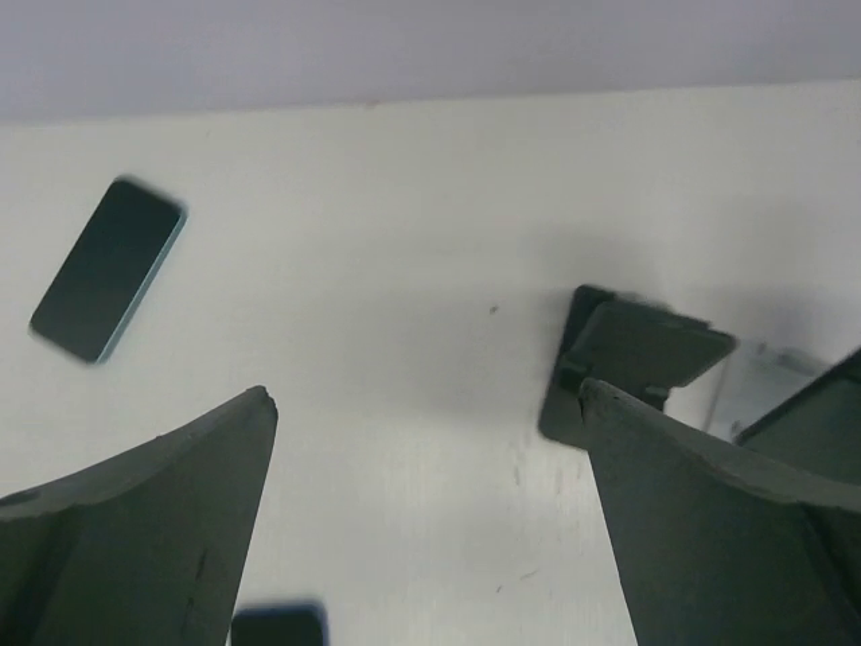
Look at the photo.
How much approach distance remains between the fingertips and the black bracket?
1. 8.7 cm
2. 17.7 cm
1

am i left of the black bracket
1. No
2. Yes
2

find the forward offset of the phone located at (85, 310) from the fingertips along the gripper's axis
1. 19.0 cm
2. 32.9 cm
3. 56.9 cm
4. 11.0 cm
1

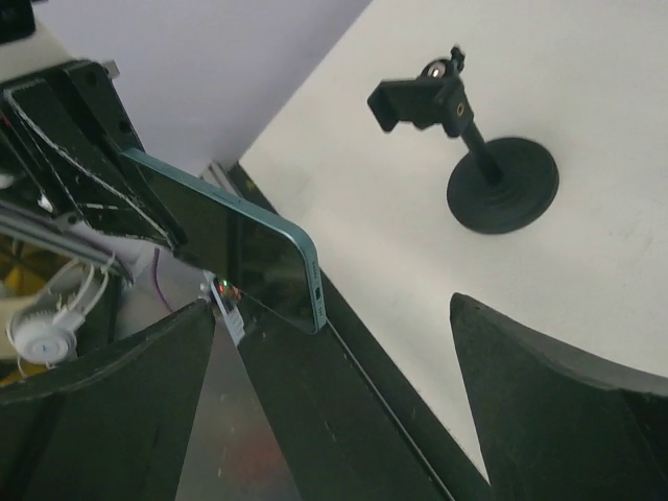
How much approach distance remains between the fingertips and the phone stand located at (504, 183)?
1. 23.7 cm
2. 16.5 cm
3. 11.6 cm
1

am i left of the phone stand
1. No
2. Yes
2

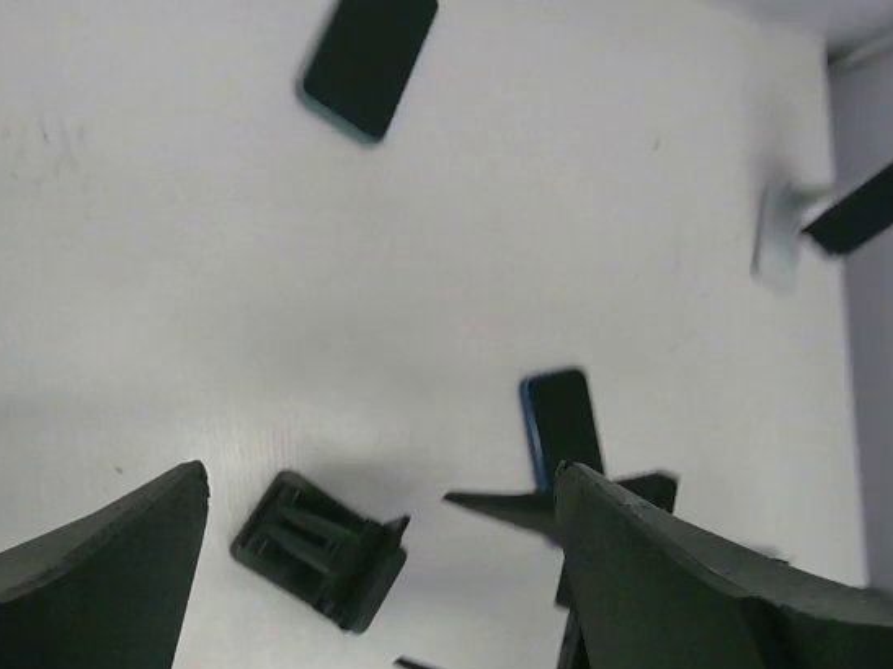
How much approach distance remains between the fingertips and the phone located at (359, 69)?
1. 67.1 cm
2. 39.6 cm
2

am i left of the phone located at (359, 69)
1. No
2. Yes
1

